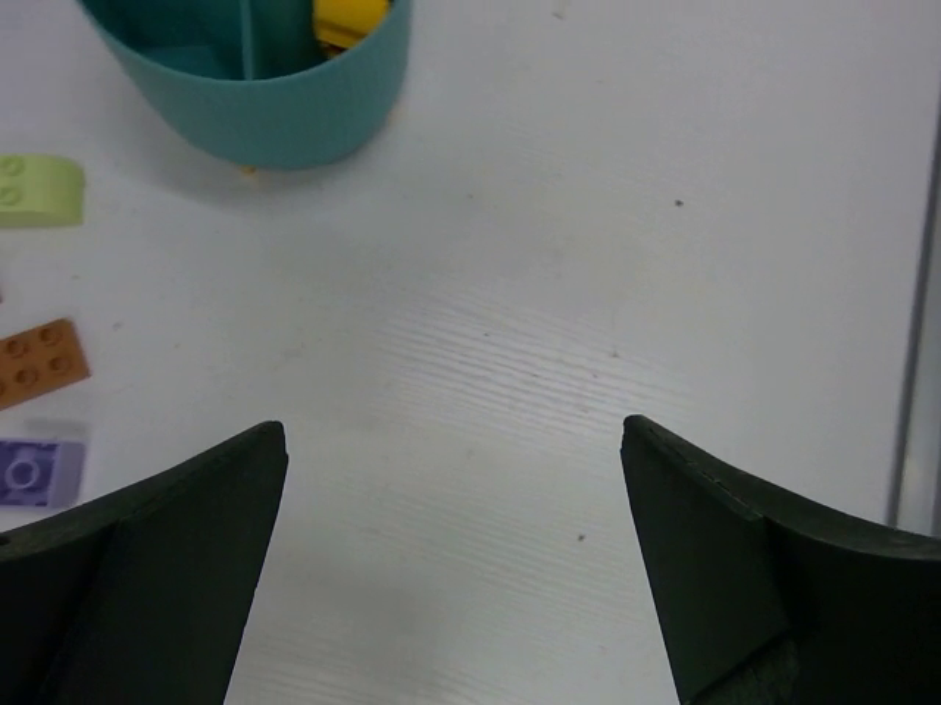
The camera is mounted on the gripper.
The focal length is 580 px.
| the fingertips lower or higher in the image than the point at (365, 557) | Higher. |
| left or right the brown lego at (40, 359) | Left. |
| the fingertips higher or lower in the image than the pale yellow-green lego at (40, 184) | Lower. |
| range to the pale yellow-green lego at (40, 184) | 29.6 centimeters. |
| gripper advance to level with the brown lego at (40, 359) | 10.4 centimeters. |
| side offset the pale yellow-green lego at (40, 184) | Left: 21.7 centimeters. |
